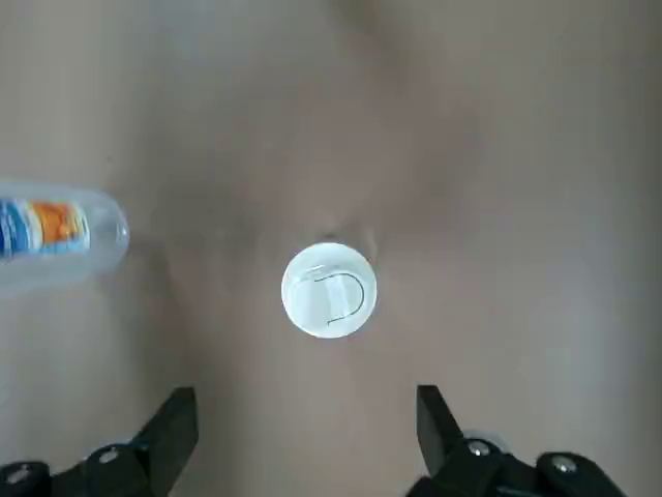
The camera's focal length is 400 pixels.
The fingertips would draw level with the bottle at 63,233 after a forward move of 8.1 inches.
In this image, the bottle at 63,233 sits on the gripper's left.
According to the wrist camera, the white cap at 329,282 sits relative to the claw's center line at 1.2 inches up.
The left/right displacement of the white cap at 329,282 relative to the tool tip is 0.3 inches to the right.
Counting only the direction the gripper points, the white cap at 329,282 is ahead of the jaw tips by 2.6 inches.
